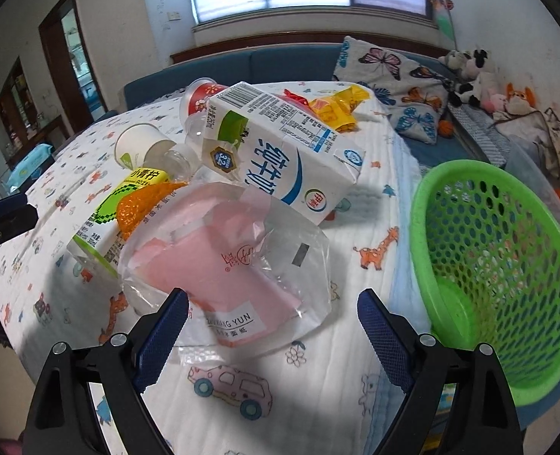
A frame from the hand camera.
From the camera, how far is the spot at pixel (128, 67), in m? 1.228
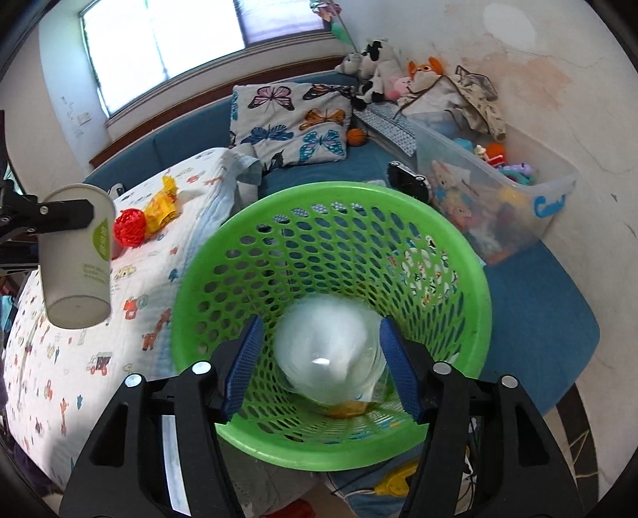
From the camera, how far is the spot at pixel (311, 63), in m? 1.172
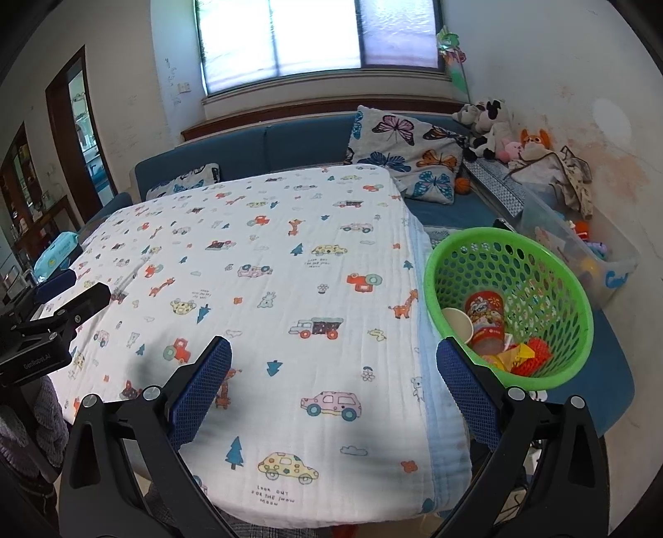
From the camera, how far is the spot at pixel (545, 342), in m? 0.277
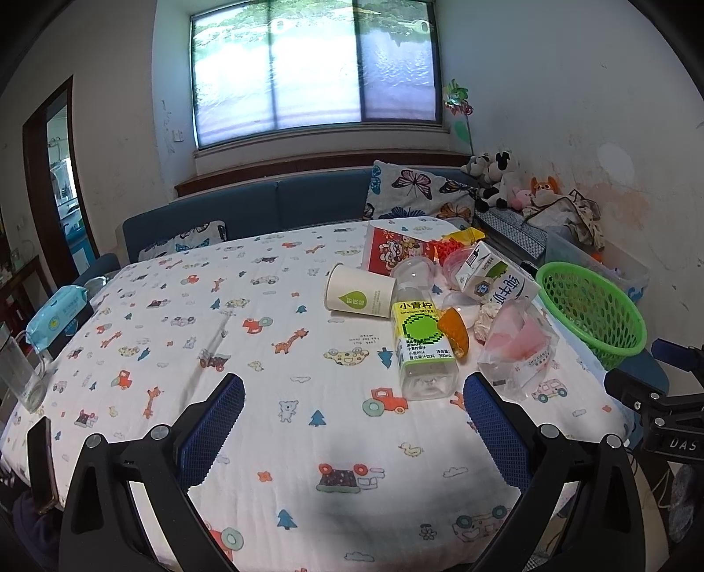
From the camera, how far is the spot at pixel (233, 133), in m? 1.712
